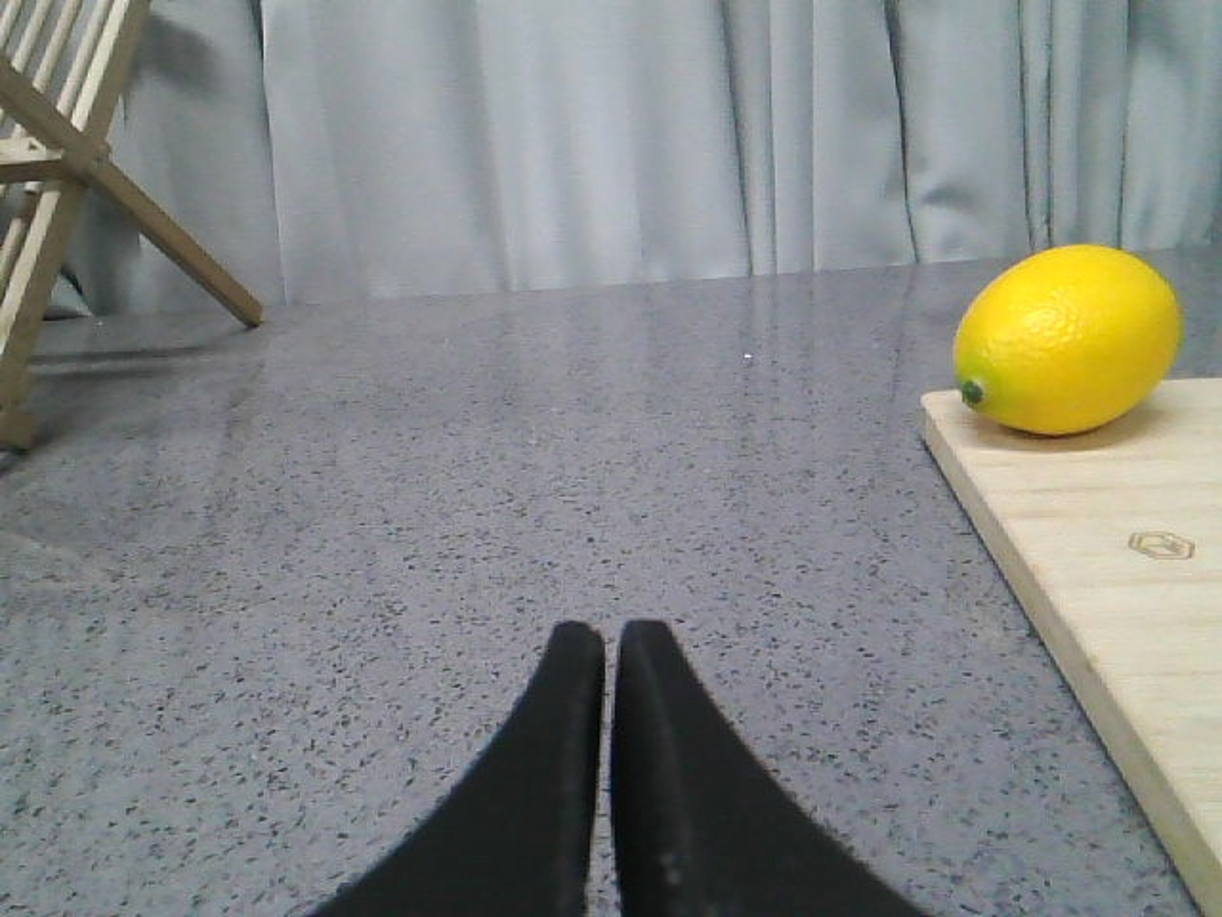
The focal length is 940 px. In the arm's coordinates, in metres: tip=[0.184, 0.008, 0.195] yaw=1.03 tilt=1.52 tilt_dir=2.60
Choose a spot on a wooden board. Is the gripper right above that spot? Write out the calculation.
Wooden board: at (1125, 633)
Where the gripper would land: below the picture
Error right in the picture ≈ 0.129 m
Error up in the picture ≈ 0.104 m
Picture right, in the arm's axes = (cos(yaw), sin(yaw)) = (cos(1.03), sin(1.03)) = (0.515, 0.857)
Picture up, in the arm's axes = (-sin(yaw), cos(yaw)) = (-0.857, 0.515)
Move = error right × picture right + error up × picture up = 0.129 × (0.515, 0.857) + 0.104 × (-0.857, 0.515) = (-0.023, 0.164) m
Goal = tip + move = (0.184, 0.008) + (-0.023, 0.164) = (0.161, 0.172) m
Distance to move = √((-0.023)² + 0.164²) = 0.166 m
Lined up (within 0.02 m)? 0.166 ≥ 0.02, so no
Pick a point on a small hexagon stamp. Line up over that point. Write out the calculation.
Small hexagon stamp: at (1158, 547)
Where the gripper would land: below the picture
Error right in the picture ≈ 0.159 m
Error up in the picture ≈ 0.143 m
Picture right, in the arm's axes = (cos(yaw), sin(yaw)) = (cos(1.03), sin(1.03)) = (0.515, 0.857)
Picture up, in the arm's axes = (-sin(yaw), cos(yaw)) = (-0.857, 0.515)
Move = error right × picture right + error up × picture up = 0.159 × (0.515, 0.857) + 0.143 × (-0.857, 0.515) = (-0.041, 0.210) m
Goal = tip + move = (0.184, 0.008) + (-0.041, 0.210) = (0.143, 0.218) m
Distance to move = √((-0.041)² + 0.210²) = 0.214 m
Lined up before the move (within 0.02 m)? 0.214 ≥ 0.02, so no
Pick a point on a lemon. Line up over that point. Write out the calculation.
Lemon: at (1064, 337)
Where the gripper would land: below the picture
Error right in the picture ≈ 0.156 m
Error up in the picture ≈ 0.212 m
Picture right, in the arm's axes = (cos(yaw), sin(yaw)) = (cos(1.03), sin(1.03)) = (0.515, 0.857)
Picture up, in the arm's axes = (-sin(yaw), cos(yaw)) = (-0.857, 0.515)
Move = error right × picture right + error up × picture up = 0.156 × (0.515, 0.857) + 0.212 × (-0.857, 0.515) = (-0.101, 0.243) m
Goal = tip + move = (0.184, 0.008) + (-0.101, 0.243) = (0.083, 0.251) m
Distance to move = √((-0.101)² + 0.243²) = 0.263 m
Lined up before the move (within 0.02 m)? 0.263 ≥ 0.02, so no
